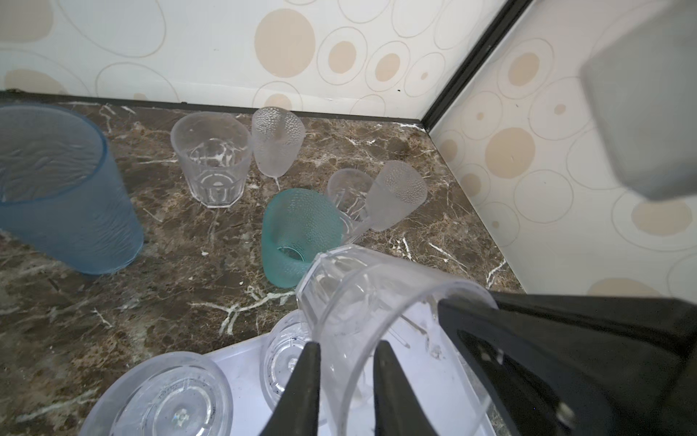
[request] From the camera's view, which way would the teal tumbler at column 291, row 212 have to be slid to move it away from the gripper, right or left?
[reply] Left.
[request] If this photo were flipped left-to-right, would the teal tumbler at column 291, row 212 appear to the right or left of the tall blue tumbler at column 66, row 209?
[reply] Left.
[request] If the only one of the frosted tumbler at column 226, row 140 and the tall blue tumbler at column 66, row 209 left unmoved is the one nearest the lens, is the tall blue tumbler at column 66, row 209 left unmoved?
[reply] Yes.
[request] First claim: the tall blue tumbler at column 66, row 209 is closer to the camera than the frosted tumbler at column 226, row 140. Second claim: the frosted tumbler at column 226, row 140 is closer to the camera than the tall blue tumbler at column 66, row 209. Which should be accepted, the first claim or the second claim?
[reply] The first claim.
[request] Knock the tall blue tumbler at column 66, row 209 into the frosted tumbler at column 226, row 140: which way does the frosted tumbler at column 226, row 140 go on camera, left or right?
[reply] Right.
